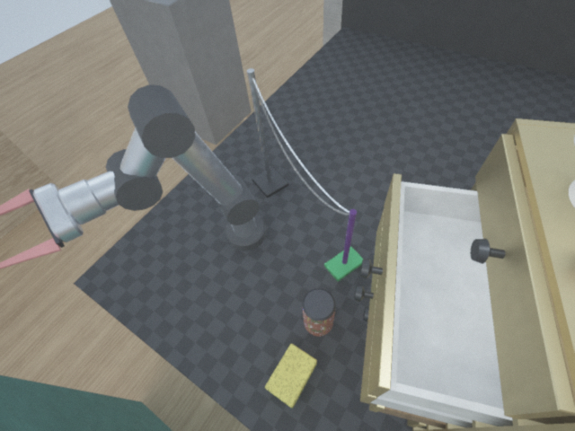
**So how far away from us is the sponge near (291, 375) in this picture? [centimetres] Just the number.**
62.6

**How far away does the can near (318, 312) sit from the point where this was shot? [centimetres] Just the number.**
60.9

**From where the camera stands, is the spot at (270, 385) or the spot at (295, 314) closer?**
spot at (270, 385)

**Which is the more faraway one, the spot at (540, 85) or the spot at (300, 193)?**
spot at (540, 85)

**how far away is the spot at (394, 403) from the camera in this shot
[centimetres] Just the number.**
40.4

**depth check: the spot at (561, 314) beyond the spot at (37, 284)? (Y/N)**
N

